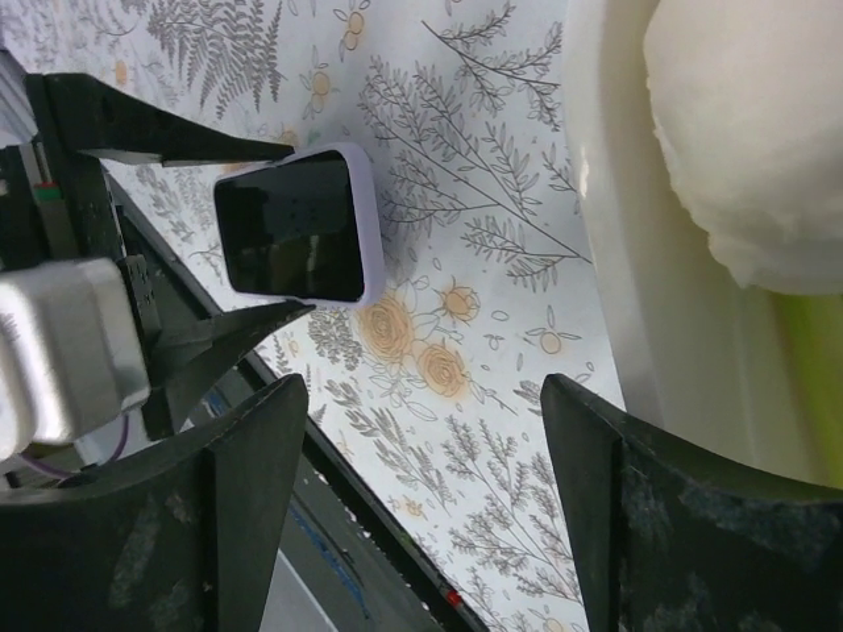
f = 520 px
Input: Is the TCP nearer the phone or the white vegetable?
Output: The white vegetable.
Input: Estimate the straight-line distance from the gripper tips to the lilac case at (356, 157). Spell it out.
Output: Twelve centimetres.
